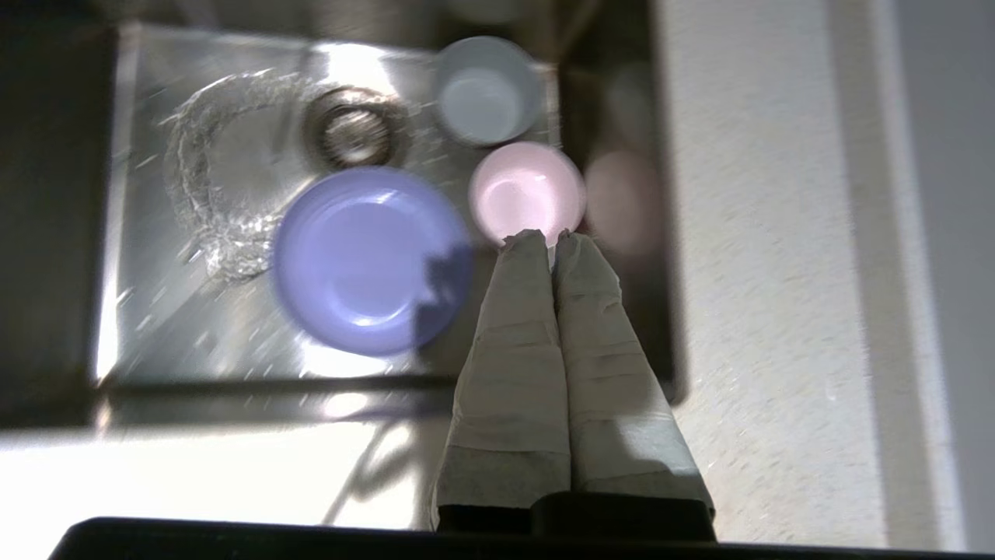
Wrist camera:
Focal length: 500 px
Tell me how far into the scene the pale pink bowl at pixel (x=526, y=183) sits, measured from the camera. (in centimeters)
Estimated at 57.1 centimeters.
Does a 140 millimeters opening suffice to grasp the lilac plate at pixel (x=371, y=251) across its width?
no
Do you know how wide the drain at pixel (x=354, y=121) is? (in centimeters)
Close to 10.8 centimeters.
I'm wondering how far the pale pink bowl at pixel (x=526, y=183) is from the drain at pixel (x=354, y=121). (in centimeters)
Close to 20.5 centimeters.
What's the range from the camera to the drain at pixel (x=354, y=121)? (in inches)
The drain at pixel (x=354, y=121) sits about 21.9 inches away.
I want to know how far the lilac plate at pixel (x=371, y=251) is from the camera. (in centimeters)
Maybe 53.5 centimeters.
